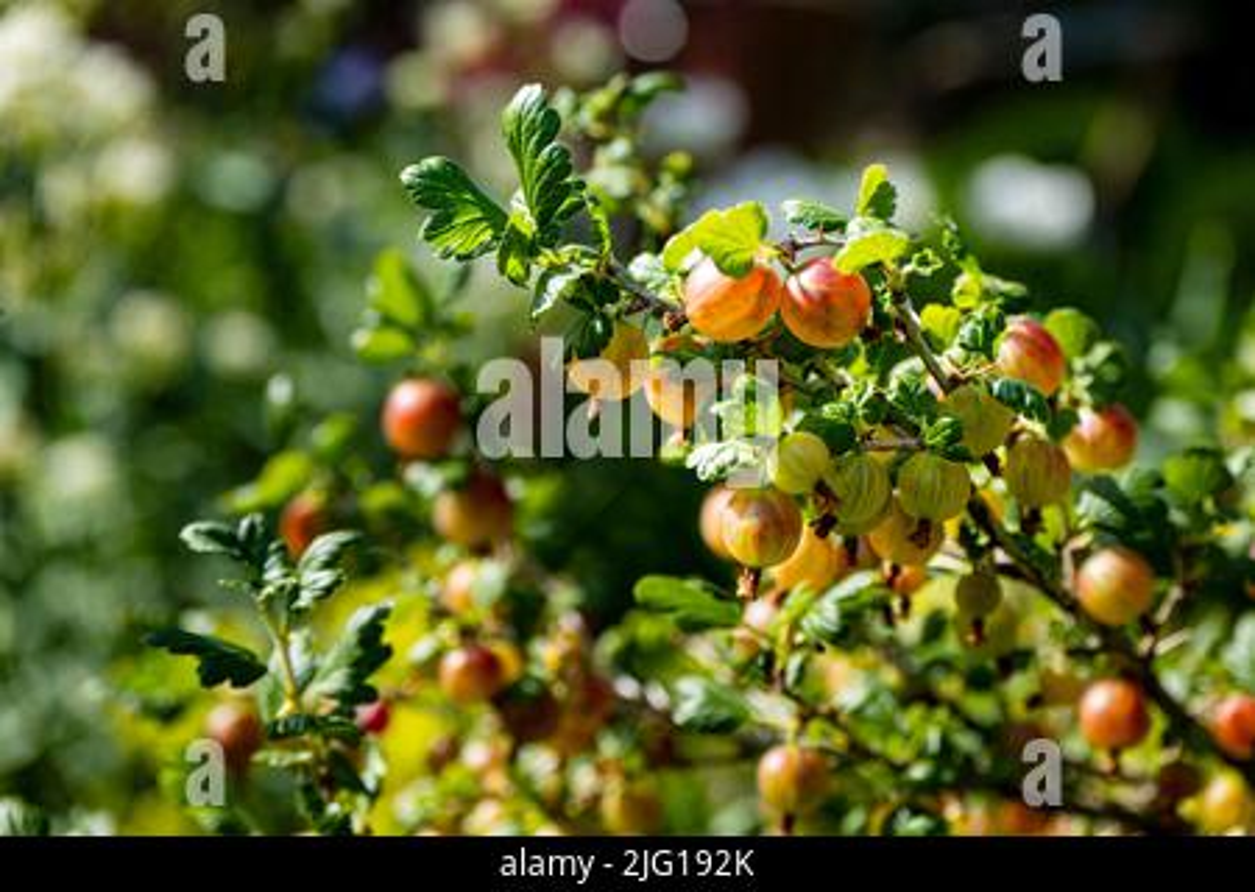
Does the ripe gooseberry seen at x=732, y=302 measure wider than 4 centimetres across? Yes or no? no
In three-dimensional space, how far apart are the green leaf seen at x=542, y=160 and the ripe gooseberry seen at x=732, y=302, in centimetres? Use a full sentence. The straight-line distance between the green leaf seen at x=542, y=160 and the ripe gooseberry seen at x=732, y=302 is 4.6 centimetres.
